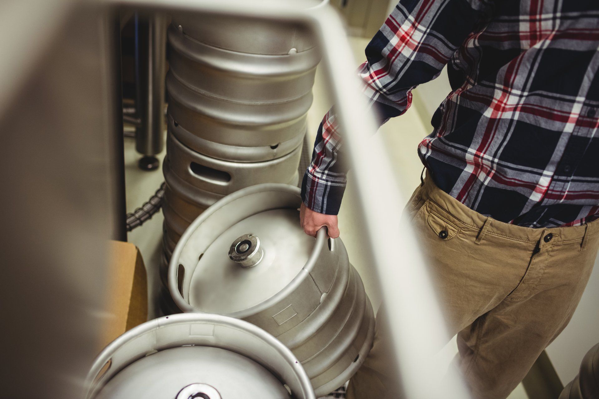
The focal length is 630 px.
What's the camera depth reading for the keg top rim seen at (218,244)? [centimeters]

137

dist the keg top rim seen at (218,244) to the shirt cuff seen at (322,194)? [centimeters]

26

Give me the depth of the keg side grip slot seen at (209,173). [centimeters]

176

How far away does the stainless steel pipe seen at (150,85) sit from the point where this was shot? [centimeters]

217

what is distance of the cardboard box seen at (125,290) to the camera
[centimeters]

143

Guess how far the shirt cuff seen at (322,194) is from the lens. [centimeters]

129

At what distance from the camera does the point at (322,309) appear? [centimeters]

126

